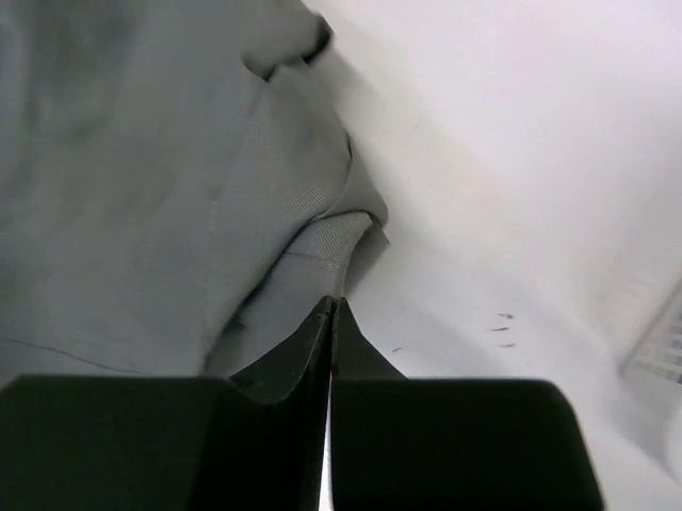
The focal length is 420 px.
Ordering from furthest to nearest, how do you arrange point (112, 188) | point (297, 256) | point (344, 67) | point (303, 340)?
point (344, 67)
point (112, 188)
point (297, 256)
point (303, 340)

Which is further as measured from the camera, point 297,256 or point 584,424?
point 584,424

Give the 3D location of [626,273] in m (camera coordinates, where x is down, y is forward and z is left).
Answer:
(0.016, 0.317, -0.211)

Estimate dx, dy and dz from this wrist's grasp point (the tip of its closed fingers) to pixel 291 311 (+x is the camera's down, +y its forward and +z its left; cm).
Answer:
(1.6, 10.0, 2.9)

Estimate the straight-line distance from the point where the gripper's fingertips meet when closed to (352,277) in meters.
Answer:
0.164

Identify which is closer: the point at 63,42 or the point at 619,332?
the point at 63,42

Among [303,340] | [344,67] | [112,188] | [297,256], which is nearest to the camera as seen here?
[303,340]

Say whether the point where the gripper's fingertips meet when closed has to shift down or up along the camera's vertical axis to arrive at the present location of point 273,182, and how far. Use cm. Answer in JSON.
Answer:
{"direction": "up", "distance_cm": 6.0}

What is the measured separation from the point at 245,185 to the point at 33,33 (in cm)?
16.2

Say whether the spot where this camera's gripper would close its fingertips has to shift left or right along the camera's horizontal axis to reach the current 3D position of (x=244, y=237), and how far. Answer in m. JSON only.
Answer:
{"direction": "left", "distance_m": 0.058}

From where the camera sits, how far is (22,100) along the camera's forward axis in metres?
0.257

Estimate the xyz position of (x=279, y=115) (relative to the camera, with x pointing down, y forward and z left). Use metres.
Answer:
(-0.081, 0.248, 0.042)

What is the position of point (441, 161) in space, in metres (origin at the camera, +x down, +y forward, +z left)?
(-0.068, 0.312, -0.068)

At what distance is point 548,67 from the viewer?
31.0 cm

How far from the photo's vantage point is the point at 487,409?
32mm

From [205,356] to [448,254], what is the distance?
0.608ft

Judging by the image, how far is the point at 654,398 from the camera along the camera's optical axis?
317mm

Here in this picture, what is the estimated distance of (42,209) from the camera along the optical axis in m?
0.271

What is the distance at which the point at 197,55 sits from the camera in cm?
25.9

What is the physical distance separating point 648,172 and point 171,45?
350 mm

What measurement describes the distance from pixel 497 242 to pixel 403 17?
7.12 inches

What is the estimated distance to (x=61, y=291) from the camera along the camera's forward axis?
27.8cm

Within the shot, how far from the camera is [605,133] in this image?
0.313 metres

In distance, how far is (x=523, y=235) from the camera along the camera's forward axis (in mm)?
315

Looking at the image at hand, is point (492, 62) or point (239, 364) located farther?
point (492, 62)

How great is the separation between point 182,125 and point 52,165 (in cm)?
8.9

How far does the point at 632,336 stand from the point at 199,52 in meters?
0.370
